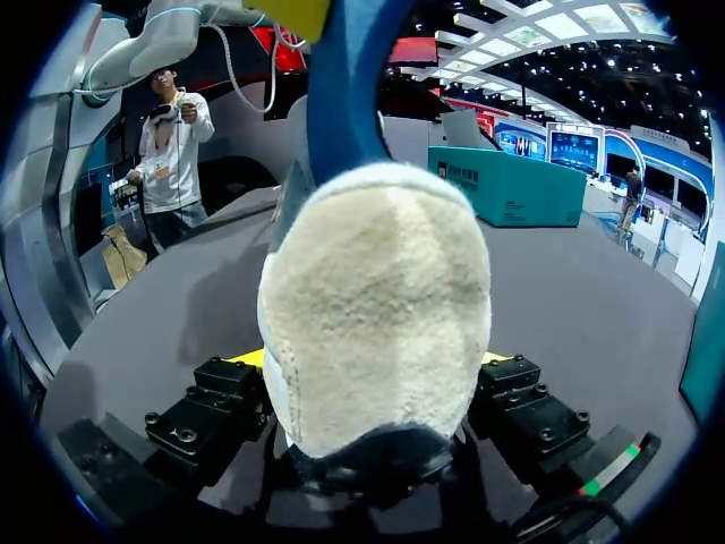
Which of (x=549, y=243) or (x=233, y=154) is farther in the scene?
(x=233, y=154)

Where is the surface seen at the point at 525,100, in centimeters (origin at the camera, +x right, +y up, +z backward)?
(418.1, 426.4, -427.0)

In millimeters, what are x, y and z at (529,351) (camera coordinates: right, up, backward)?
(121, -68, -140)

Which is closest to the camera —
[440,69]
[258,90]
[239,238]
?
[239,238]

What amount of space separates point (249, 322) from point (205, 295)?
8.3 centimetres

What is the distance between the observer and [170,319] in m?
0.174

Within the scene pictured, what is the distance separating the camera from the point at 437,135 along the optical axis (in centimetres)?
238.8

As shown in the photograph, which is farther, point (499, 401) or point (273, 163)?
point (273, 163)

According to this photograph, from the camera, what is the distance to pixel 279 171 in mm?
2345

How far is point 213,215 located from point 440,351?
2.132 feet

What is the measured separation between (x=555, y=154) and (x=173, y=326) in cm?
742.0

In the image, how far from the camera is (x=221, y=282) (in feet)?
0.784

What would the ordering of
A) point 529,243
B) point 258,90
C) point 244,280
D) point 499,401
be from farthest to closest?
point 258,90, point 529,243, point 244,280, point 499,401

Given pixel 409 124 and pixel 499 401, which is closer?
pixel 499 401

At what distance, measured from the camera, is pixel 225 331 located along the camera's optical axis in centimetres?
17.0

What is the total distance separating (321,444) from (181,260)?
0.375 m

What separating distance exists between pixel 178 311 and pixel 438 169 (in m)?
0.650

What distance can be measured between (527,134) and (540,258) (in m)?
6.708

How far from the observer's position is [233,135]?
2075mm

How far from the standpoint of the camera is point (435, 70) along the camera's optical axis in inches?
172.38

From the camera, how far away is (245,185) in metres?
2.327

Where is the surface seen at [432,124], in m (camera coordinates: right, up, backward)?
(0.725, 1.538, -2.324)

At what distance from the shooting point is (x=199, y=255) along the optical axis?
308mm
